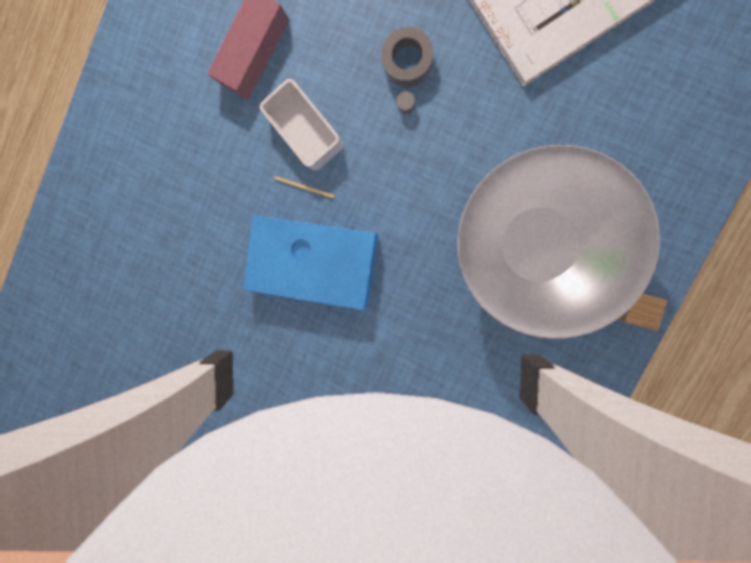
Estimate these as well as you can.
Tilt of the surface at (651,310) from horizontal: 0 deg
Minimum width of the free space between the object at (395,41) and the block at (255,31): 11.3 cm
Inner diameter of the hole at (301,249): 2.2 cm
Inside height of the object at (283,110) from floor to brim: 2.3 cm
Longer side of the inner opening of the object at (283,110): 8.1 cm
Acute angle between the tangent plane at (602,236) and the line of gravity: 49 deg
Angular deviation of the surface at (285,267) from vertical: 90 deg
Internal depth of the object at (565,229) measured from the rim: 6.0 cm
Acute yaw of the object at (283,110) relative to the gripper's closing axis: 50 deg
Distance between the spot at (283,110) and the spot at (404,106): 13.4 cm
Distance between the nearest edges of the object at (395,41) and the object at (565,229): 13.0 cm
